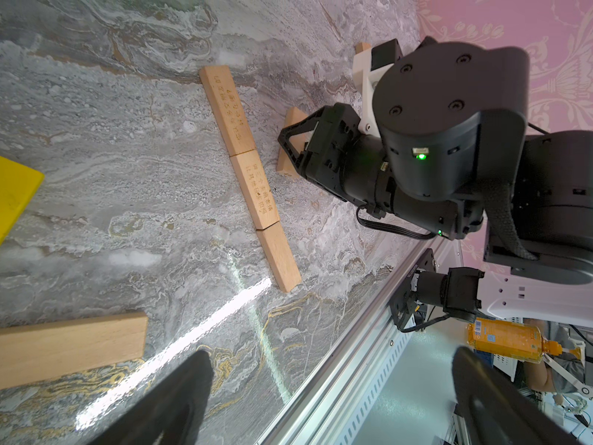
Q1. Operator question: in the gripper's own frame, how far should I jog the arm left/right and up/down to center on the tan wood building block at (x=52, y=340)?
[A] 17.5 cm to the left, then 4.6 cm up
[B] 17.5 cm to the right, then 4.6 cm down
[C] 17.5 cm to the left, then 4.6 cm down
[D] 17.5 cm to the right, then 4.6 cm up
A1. [C] 17.5 cm to the left, then 4.6 cm down

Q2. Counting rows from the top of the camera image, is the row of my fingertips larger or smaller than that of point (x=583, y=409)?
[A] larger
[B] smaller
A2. [B] smaller

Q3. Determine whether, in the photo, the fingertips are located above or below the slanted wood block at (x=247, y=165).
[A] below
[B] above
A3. [A] below

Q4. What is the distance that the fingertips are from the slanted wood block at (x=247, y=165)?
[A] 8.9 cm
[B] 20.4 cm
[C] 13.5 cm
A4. [B] 20.4 cm

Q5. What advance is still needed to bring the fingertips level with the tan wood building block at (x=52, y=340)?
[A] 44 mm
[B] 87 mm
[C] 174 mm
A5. [A] 44 mm

